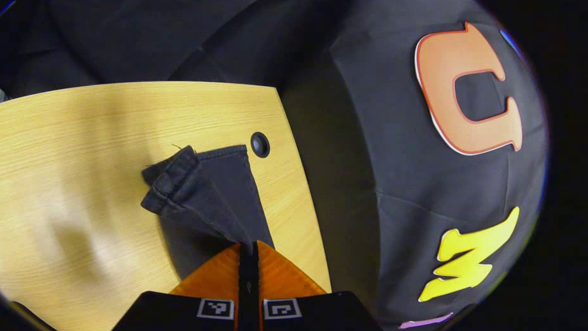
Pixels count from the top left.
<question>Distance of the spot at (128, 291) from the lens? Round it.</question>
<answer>13 cm</answer>
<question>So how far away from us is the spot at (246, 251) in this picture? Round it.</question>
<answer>12 cm</answer>
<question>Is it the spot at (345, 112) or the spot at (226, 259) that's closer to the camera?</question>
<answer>the spot at (226, 259)</answer>
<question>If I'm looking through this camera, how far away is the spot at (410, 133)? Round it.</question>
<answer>34 cm</answer>
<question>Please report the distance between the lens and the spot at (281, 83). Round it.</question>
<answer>49 cm</answer>
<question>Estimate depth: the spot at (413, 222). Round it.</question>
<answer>39 cm</answer>
